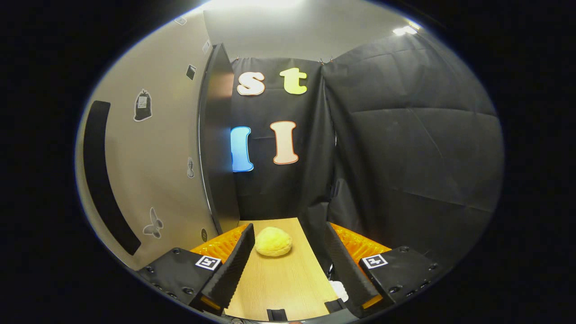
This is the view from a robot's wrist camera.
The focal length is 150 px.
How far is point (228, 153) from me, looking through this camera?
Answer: 53.0 cm, roughly.
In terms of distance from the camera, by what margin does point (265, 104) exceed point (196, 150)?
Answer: by 55.5 cm
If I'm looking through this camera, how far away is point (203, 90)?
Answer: Estimated at 27.9 cm.
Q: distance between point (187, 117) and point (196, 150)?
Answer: It comes to 9.9 cm.
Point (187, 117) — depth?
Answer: Close to 24.8 cm.
